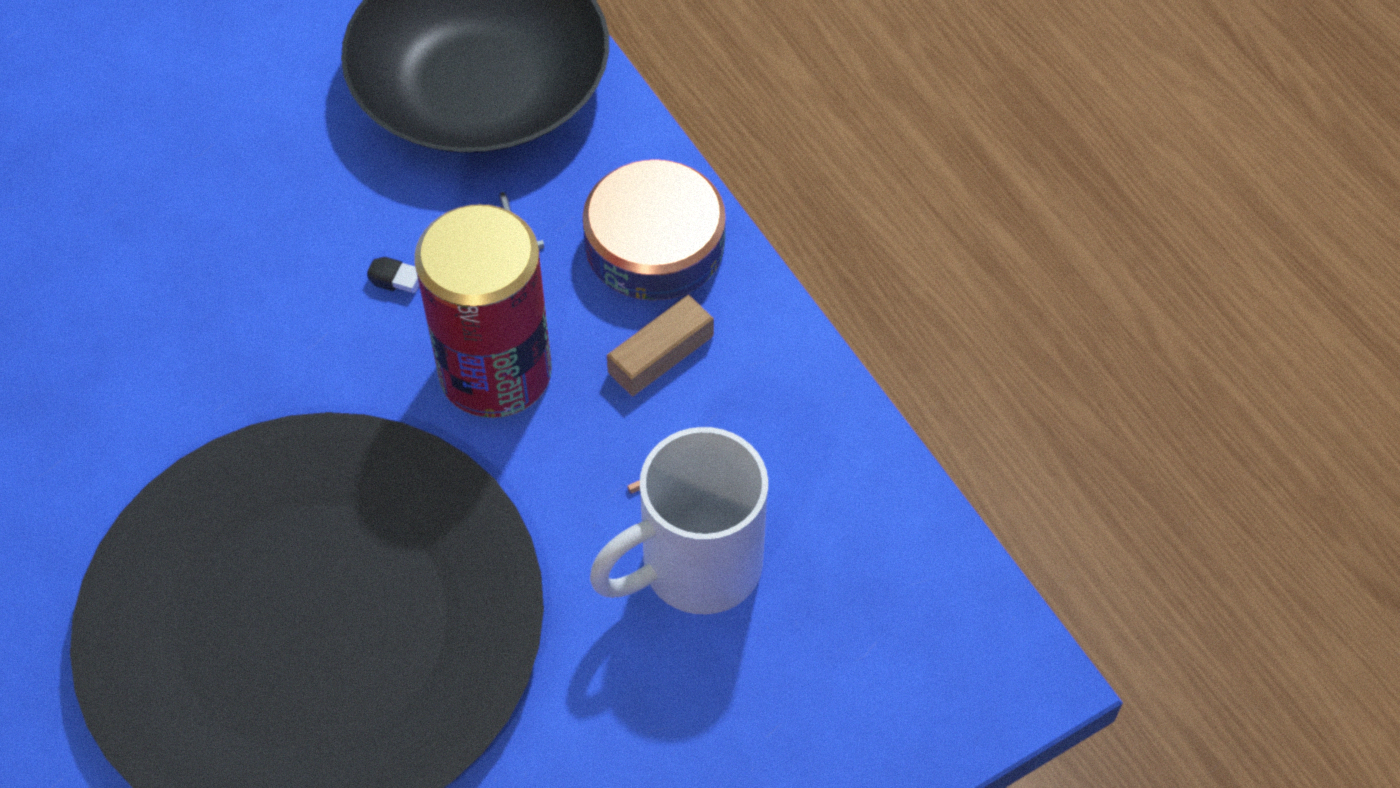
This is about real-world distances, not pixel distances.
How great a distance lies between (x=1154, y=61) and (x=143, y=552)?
1.44 m

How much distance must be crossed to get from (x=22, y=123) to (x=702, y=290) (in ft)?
1.47

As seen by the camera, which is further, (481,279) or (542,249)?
(542,249)

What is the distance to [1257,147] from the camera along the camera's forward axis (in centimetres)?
211.0

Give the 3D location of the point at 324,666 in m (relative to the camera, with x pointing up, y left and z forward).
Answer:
(-0.145, 0.199, 1.041)

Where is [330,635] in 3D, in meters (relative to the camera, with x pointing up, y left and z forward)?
(-0.129, 0.198, 1.051)

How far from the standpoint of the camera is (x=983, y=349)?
197.3 cm

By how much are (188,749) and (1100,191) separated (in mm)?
1331

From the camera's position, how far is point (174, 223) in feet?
3.94

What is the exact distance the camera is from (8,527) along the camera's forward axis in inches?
42.89

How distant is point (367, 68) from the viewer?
123.9cm

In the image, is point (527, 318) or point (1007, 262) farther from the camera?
point (1007, 262)

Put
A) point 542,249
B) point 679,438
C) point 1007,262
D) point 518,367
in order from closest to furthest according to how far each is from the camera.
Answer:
point 679,438 < point 518,367 < point 542,249 < point 1007,262

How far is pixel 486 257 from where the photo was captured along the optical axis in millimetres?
1037

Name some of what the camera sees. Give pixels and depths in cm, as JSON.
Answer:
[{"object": "plate", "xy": [308, 612], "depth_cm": 105.8}, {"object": "mug", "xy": [698, 501], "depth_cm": 108.4}]

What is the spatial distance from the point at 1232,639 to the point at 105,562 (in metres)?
1.11

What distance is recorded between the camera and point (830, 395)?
1.14 m

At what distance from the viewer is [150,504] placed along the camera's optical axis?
108.0 cm
